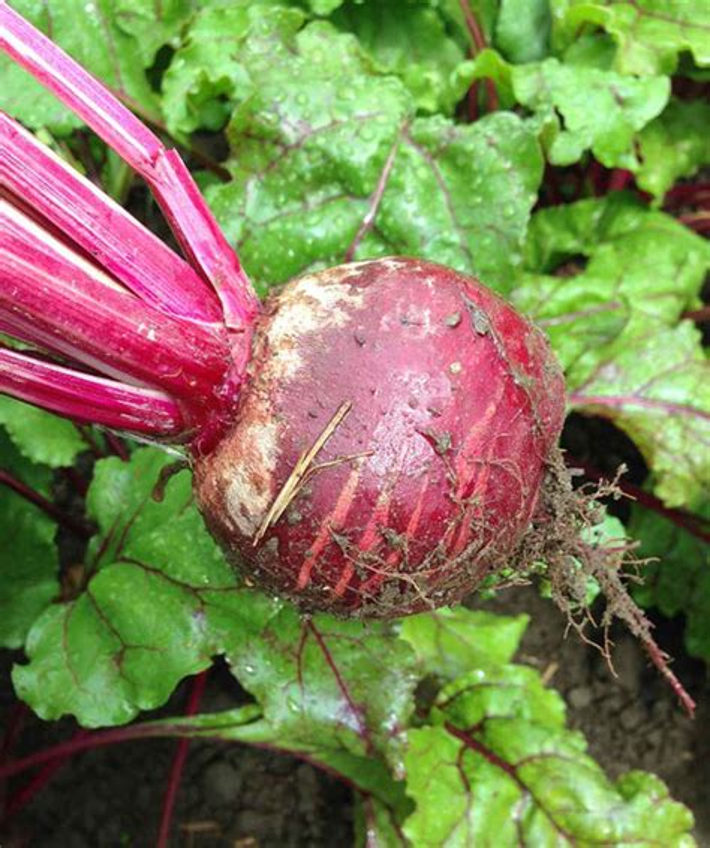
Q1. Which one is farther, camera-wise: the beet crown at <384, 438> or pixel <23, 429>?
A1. pixel <23, 429>

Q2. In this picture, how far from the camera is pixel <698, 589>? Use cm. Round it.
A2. approx. 41 cm

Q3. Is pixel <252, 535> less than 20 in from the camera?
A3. yes

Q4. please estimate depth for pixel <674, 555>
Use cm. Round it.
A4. approx. 42 cm

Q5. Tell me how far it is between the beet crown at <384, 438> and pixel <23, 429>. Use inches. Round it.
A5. approx. 4 in

